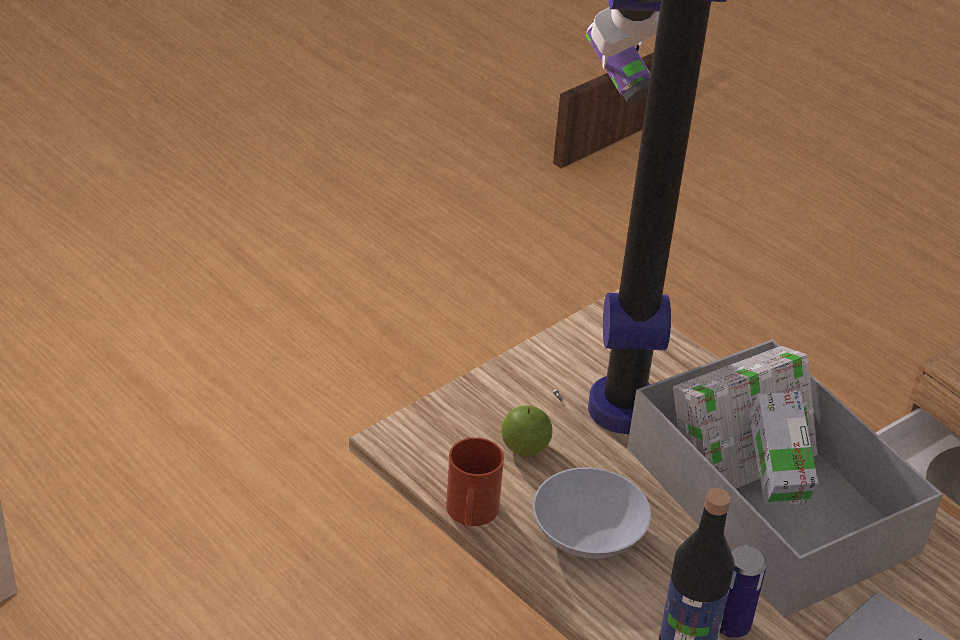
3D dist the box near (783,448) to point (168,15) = 3.5 metres
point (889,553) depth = 2.3 metres
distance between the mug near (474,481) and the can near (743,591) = 0.4 metres
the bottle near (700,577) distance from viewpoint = 2.0 metres
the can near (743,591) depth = 2.1 metres
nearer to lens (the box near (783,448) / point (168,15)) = The box near (783,448)
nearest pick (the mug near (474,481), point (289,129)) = The mug near (474,481)
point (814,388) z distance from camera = 2.4 metres
